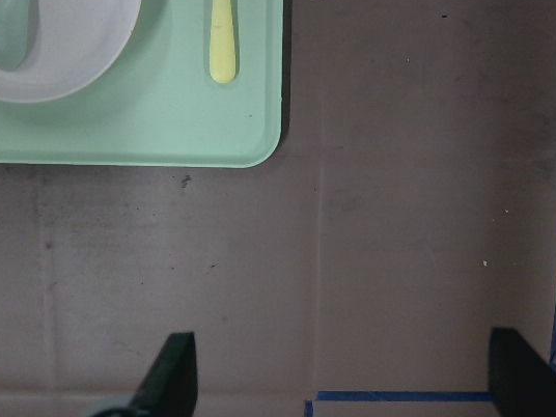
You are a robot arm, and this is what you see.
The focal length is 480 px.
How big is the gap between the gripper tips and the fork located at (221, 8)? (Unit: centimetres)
I estimate 32 cm.
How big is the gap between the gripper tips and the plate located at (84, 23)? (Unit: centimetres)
I estimate 37 cm.
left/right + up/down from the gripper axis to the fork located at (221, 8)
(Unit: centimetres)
To center the fork located at (221, 8) on the tool axis, the gripper moves 8 cm to the left and 16 cm up.
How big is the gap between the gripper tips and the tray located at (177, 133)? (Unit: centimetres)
I estimate 31 cm.
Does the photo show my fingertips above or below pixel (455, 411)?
In the photo, the fingertips are above pixel (455, 411).
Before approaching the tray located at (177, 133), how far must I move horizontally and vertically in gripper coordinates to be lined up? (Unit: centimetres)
In the gripper frame, pointing the fingers straight at the tray located at (177, 133) calls for a shift of 12 cm to the left and 6 cm up.
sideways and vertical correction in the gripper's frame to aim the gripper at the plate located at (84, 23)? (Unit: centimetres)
You'd move 20 cm to the left and 15 cm up.
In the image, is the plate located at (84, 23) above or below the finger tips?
The plate located at (84, 23) appears above the finger tips in the image.
